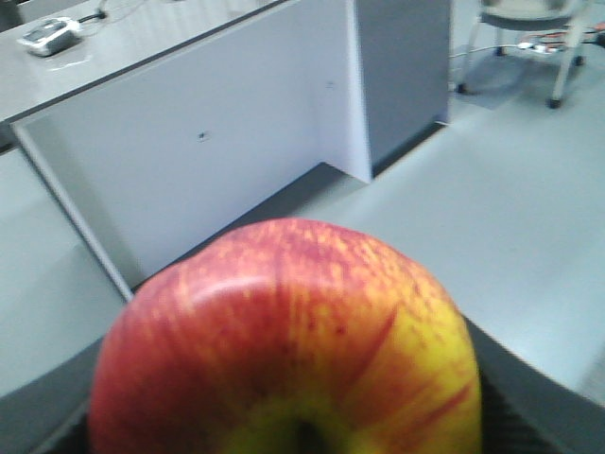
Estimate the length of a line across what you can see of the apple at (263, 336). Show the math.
True size ≈ 6.5 cm
Endpoints: (106, 336), (468, 336)
Size in pixels = 468 − 106 = 362 px
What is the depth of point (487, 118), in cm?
241.4
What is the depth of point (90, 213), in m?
1.56
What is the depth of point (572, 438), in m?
0.07
